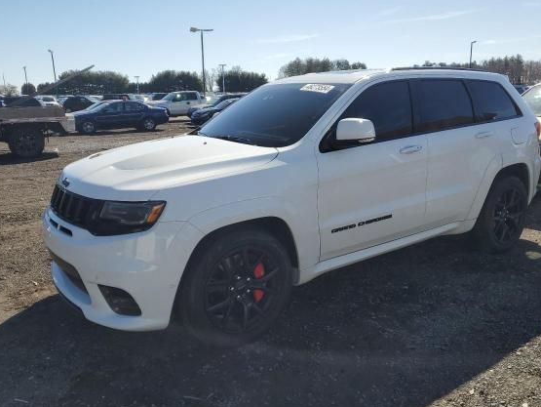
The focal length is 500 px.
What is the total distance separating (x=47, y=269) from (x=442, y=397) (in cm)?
377

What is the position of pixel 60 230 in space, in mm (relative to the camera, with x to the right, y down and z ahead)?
(-1397, 182, 3379)

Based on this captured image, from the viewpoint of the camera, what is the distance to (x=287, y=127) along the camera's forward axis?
3854 mm

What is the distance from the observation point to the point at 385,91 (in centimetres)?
413

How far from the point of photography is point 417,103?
429 cm

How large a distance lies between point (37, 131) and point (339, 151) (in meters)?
12.0

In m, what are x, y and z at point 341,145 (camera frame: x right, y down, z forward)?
(0.53, -0.43, 3.71)

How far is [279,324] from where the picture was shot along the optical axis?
3.80 m

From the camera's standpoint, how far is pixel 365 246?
397cm

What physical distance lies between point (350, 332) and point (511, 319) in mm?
1283

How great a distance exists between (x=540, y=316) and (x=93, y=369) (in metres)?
3.32

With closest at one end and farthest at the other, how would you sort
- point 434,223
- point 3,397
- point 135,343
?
point 3,397
point 135,343
point 434,223

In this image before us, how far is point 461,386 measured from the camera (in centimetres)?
301

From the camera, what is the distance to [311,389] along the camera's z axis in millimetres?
3014

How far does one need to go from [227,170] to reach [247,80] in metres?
63.6

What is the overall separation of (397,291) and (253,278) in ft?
5.02

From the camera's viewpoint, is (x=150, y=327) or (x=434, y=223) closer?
(x=150, y=327)

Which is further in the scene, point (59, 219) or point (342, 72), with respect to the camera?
point (342, 72)

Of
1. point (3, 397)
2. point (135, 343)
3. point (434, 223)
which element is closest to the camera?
point (3, 397)

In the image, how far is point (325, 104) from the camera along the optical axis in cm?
389

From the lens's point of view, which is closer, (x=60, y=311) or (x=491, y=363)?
(x=491, y=363)

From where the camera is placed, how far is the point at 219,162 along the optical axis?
3.35 meters

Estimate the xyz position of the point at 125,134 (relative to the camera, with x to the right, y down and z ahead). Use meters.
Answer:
(-6.37, -3.04, 22.19)
